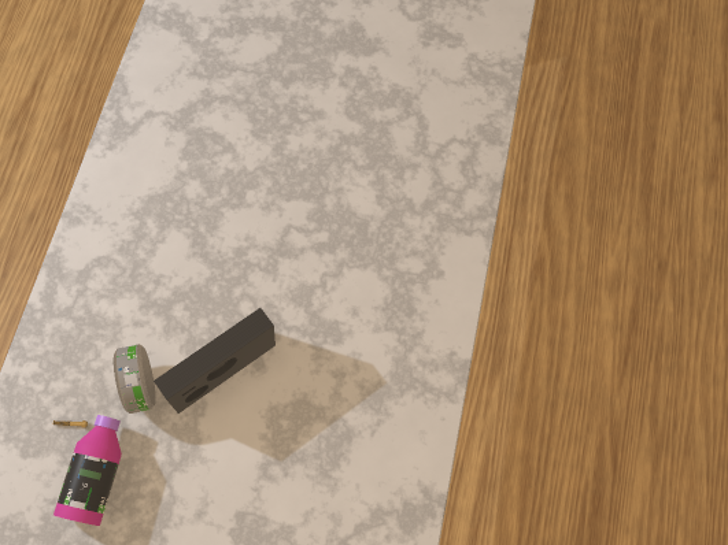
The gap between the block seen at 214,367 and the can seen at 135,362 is 12 millimeters.
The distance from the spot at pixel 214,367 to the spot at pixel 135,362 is 100 millimeters.
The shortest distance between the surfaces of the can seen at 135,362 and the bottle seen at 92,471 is 15 millimeters.
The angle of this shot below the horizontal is 68 degrees.
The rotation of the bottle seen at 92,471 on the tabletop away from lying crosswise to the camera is 79 degrees.
